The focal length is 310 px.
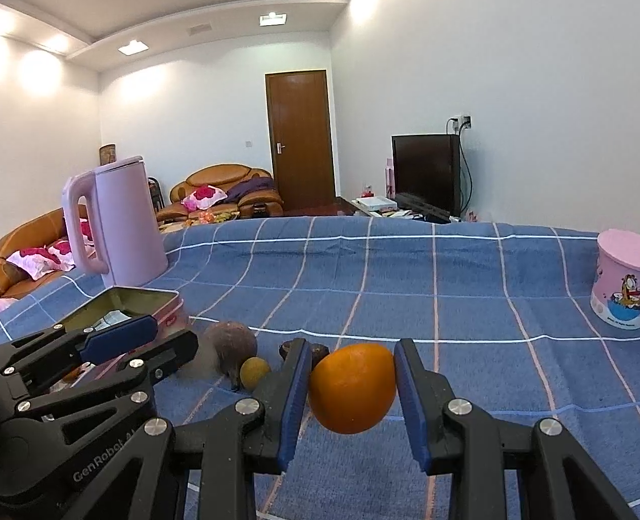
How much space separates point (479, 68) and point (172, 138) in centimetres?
392.7

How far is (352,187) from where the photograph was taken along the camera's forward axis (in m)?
3.876

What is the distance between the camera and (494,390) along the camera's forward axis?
0.619 ft

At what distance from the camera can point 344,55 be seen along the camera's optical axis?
10.568 ft

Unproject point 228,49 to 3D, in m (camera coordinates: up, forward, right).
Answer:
(2.981, 3.542, -1.379)

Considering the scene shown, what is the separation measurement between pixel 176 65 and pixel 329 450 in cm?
486.1

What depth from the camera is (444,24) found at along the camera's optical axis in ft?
4.395

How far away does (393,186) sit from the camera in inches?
90.46

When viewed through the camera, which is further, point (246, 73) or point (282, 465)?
point (246, 73)

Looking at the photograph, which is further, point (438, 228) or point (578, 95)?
point (578, 95)

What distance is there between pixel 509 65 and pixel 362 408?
1527 mm

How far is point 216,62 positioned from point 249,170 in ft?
5.754

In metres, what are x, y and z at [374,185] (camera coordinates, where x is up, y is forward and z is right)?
(0.756, 3.059, 0.543)

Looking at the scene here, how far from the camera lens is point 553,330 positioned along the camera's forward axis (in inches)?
9.27

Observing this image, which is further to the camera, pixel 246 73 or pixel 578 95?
pixel 246 73

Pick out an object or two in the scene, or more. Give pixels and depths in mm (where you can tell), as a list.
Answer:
- pink cartoon cup (632, 278)
- orange (352, 389): 103 mm

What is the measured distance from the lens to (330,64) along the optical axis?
388.7cm

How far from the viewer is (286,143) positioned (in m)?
4.151
